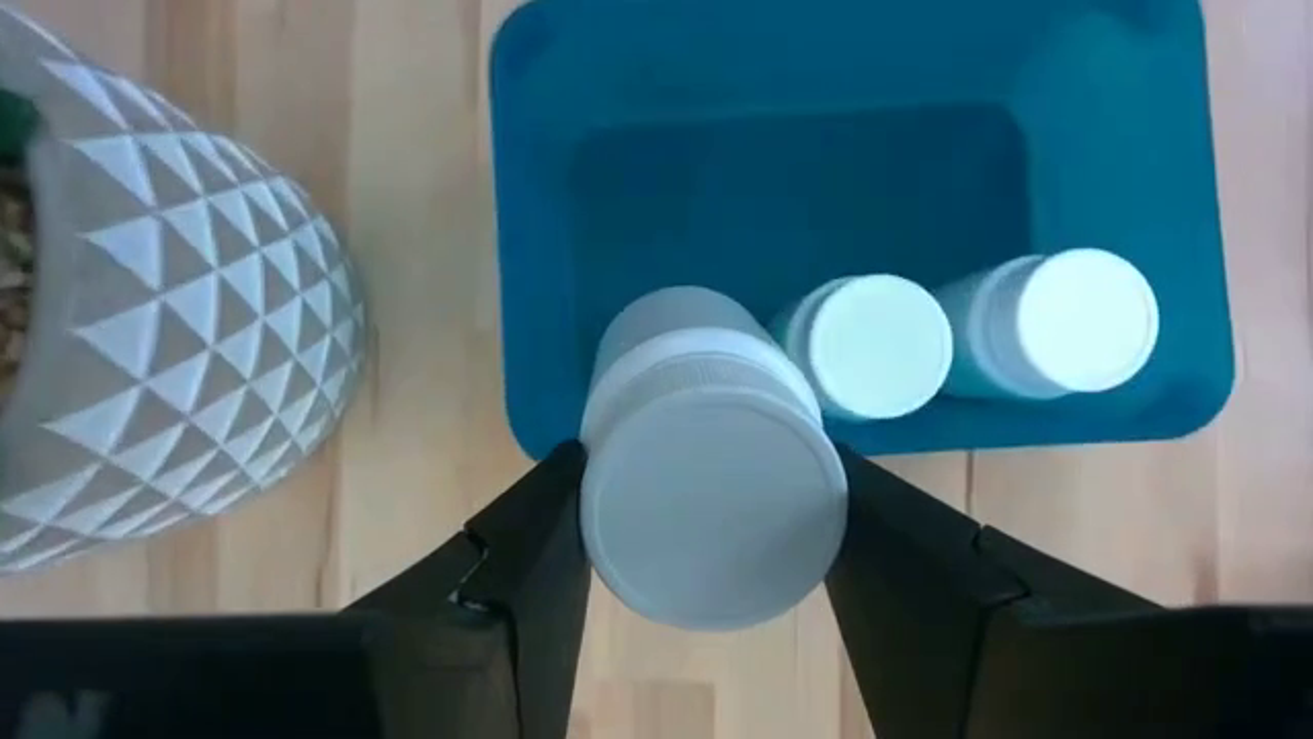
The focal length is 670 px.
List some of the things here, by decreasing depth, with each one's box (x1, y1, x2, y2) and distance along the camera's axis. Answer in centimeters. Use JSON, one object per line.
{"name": "blue plastic tray", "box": [490, 0, 1233, 458], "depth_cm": 23.9}
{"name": "white textured plant pot", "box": [0, 8, 365, 573], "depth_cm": 14.4}

